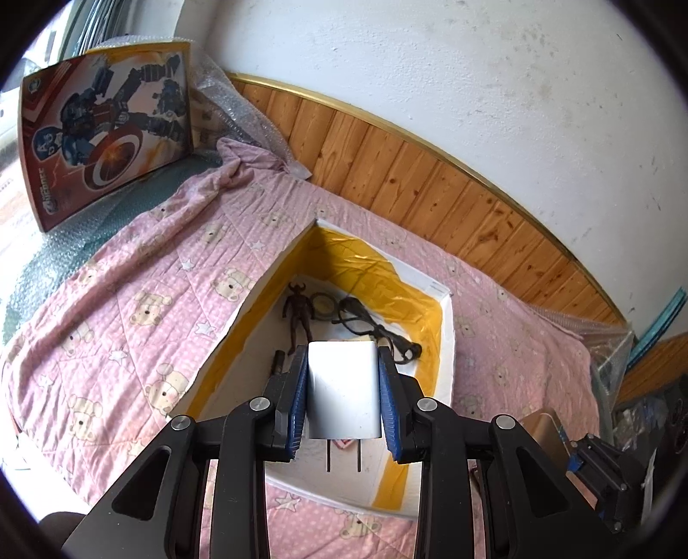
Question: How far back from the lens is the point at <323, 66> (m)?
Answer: 0.471 m

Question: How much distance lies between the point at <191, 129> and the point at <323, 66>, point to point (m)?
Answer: 0.366 m

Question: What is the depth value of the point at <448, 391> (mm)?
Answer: 243 mm

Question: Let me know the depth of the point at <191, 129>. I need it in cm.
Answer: 51.9 cm

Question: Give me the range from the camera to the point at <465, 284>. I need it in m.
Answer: 0.626 m

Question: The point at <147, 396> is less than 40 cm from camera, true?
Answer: Yes

